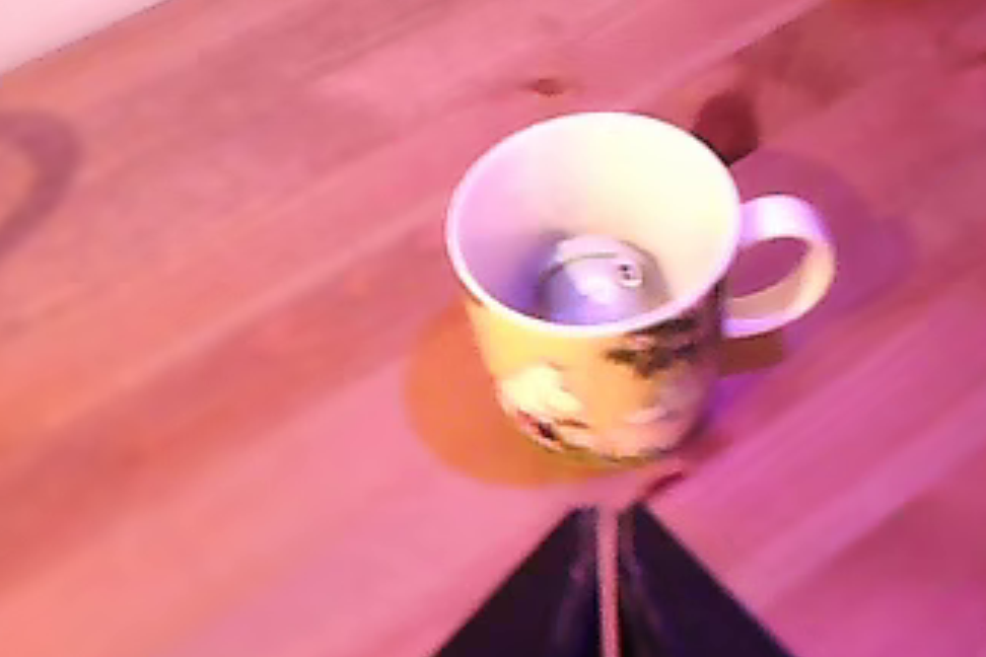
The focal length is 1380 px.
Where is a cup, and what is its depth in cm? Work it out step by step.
Location: (601, 393)
Edges: (494, 391), (719, 156)
Apparent size = √((719 - 494)² + (391 - 156)²) = 325 px
Real size ≈ 9.3 cm
Depth = focal length × real size / apparent size = 1380 × 9.3 / 325 = 39.5 cm
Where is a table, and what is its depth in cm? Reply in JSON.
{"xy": [178, 512], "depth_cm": 41.6}
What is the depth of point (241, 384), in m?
0.446
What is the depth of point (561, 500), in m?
0.409
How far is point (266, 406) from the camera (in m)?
0.439
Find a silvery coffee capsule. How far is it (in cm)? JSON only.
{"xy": [597, 281], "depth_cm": 42.1}
